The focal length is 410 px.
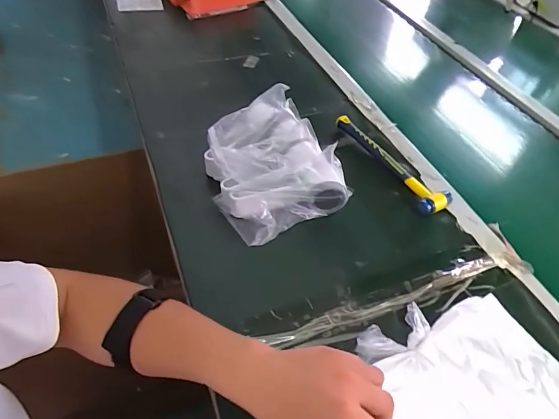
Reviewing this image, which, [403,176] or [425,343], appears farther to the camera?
[403,176]

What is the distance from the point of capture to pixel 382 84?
2.150 m

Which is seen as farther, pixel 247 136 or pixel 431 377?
pixel 247 136

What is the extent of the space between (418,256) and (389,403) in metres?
0.260

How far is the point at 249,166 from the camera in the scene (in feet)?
1.900

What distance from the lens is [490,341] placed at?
412 millimetres

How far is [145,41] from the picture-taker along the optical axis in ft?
3.078

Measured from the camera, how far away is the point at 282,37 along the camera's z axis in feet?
3.259

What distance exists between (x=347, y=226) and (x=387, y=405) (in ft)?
0.958

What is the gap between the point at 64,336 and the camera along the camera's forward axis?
38.7 centimetres

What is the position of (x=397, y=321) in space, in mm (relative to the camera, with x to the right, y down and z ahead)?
(138, 132, 477)

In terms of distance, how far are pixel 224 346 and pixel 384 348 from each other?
17.5 cm

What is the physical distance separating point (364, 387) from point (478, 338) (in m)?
0.156

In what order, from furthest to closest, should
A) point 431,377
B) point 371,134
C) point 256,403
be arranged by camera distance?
point 371,134, point 431,377, point 256,403

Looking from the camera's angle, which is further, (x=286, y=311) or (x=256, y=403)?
(x=286, y=311)

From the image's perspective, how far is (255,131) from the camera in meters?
0.641

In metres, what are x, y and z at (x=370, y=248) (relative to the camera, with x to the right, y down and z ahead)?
(0.126, 0.054, 0.562)

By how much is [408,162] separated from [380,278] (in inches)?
9.92

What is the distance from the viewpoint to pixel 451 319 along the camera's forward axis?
0.439m

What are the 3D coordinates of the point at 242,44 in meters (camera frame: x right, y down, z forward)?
(-0.090, -0.400, 0.983)

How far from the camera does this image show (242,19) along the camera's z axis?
1.040 m

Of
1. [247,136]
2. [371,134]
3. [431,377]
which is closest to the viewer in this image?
[431,377]

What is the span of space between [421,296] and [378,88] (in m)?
1.842
